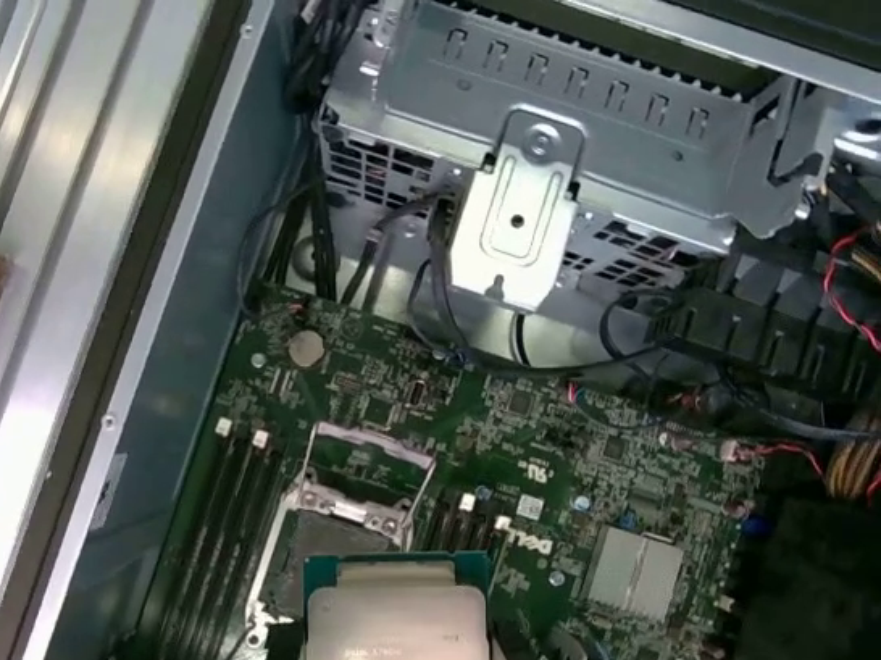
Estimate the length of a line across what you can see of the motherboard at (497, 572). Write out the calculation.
Physical size: about 30.3 cm
Edge pixels: (188, 476), (712, 640)
Apparent size = sqrt((712 - 188)^2 + (640 - 476)^2) = 549 px
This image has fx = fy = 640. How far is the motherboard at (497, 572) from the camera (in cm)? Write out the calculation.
Distance = focal length * physical size / apparent size = 640 * 30.3 / 549 = 35.3 cm
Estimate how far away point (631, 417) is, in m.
0.358
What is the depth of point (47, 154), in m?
0.388
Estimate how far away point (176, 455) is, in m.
0.323
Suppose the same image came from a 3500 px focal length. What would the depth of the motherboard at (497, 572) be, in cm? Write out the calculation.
Distance = focal length * physical size / apparent size = 3500 * 30.3 / 549 = 193.2 cm
